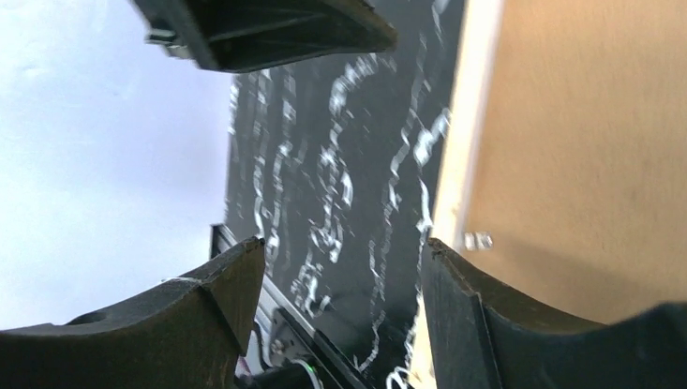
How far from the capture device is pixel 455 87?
0.23m

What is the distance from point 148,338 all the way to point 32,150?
496 mm

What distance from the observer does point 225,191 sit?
570 millimetres

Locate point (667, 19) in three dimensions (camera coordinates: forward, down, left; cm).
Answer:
(13.9, -6.2, -11.5)

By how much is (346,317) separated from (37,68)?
409mm

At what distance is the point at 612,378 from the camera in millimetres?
43

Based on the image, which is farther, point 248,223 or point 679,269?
point 248,223

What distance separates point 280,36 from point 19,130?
0.41 metres

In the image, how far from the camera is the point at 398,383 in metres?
0.28

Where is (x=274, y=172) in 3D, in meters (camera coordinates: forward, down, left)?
(0.435, -0.023, 0.073)

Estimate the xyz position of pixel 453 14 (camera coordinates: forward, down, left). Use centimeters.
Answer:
(23.0, -10.3, -6.3)

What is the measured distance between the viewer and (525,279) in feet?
0.62

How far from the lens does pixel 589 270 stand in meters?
0.16

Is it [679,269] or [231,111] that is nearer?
[679,269]

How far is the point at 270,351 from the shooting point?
0.46 metres

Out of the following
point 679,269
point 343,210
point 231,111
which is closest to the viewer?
point 679,269

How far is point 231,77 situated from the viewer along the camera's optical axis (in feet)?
1.75

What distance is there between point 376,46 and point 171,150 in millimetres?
422

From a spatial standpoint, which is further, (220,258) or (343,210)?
(343,210)

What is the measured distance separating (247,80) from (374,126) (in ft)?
0.82

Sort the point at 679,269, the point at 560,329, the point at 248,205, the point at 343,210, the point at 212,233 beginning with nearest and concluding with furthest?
the point at 560,329 → the point at 679,269 → the point at 343,210 → the point at 248,205 → the point at 212,233

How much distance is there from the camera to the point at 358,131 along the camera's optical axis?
0.31 metres

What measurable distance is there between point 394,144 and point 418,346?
12.9cm
